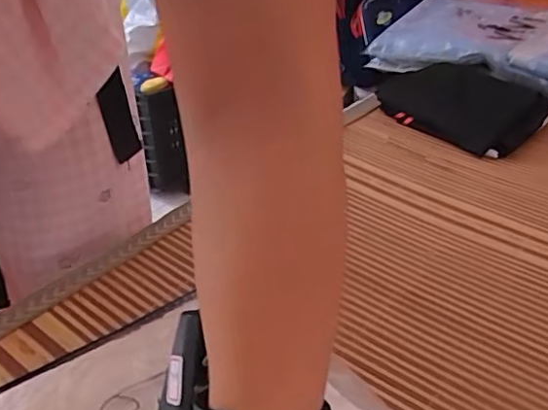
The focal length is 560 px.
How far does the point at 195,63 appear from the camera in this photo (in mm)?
219

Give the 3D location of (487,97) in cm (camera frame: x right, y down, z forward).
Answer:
(32.7, -16.5, 81.7)

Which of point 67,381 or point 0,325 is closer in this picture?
point 67,381

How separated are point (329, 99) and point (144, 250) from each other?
0.348 metres

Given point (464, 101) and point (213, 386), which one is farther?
point (464, 101)

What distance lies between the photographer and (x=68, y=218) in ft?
1.784

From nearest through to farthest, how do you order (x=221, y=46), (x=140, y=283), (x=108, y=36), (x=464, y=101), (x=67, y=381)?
(x=221, y=46), (x=67, y=381), (x=108, y=36), (x=140, y=283), (x=464, y=101)

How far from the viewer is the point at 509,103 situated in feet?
2.606

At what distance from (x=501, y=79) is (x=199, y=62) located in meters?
0.771

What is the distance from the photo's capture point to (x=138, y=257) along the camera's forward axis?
1.715 ft

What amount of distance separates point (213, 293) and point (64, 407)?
17.6cm

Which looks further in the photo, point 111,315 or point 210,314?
point 111,315

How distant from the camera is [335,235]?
9.51 inches

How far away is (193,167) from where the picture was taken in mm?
245

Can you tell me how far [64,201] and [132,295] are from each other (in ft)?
0.399

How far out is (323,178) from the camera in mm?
232

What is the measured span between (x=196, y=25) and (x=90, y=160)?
0.352m

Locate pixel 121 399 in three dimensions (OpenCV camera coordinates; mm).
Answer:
(-94, 122, 367)

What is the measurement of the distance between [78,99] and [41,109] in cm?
2.8

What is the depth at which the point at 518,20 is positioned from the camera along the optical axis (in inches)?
40.49

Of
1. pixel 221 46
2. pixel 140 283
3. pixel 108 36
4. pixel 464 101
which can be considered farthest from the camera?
pixel 464 101

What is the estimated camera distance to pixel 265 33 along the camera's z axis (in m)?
0.202

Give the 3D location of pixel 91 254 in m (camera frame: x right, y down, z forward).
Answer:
(-0.170, 0.046, 0.553)
